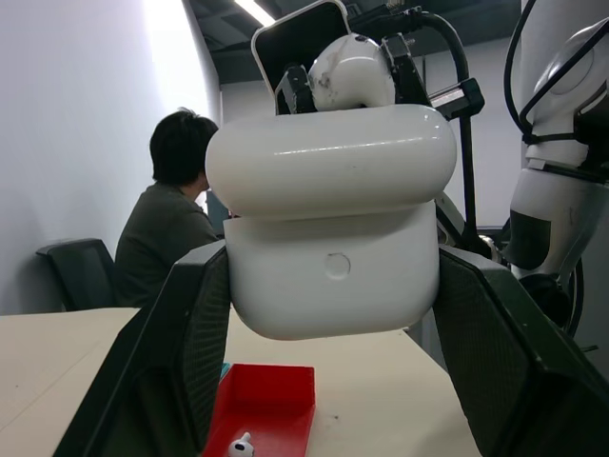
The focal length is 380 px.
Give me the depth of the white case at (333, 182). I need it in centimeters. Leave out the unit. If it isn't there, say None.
7.6

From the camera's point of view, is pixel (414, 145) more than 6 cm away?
Yep.

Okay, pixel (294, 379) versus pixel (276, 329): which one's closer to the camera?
pixel (276, 329)

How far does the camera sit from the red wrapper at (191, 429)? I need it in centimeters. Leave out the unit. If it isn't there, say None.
None

